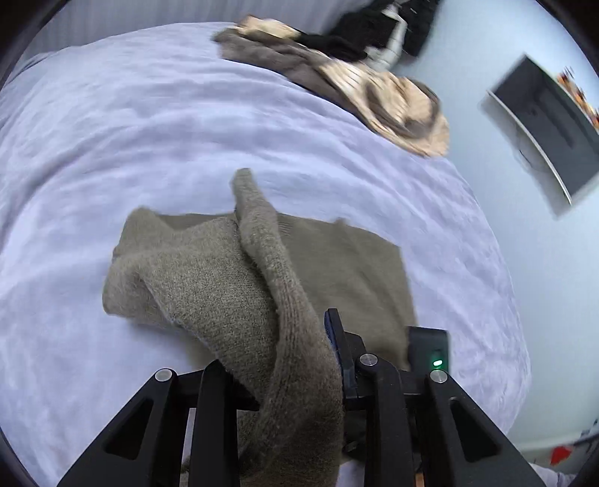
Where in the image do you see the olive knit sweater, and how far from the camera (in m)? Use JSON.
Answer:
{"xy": [337, 262], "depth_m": 0.263}

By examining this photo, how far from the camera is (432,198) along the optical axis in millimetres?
396

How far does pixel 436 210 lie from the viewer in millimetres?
387

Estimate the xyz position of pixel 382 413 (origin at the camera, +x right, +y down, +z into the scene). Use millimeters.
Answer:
(23, 44, 52)

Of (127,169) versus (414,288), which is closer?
(127,169)

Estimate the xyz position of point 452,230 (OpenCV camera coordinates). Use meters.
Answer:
(0.297, -0.052, 0.385)

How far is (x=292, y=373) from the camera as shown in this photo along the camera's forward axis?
6.6 centimetres

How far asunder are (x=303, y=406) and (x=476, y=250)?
0.501 m

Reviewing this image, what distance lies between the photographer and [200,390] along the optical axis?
6.0 cm

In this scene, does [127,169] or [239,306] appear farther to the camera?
[127,169]

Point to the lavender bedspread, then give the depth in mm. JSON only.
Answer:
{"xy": [150, 131], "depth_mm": 238}

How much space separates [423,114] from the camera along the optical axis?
0.464 m

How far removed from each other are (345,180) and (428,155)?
1.079ft

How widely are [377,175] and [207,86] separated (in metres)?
0.360

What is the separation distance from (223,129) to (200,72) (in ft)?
0.782

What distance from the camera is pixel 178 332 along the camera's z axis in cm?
18.2

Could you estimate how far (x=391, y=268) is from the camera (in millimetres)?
292

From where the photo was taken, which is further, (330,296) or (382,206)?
(382,206)

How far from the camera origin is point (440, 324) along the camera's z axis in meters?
0.290
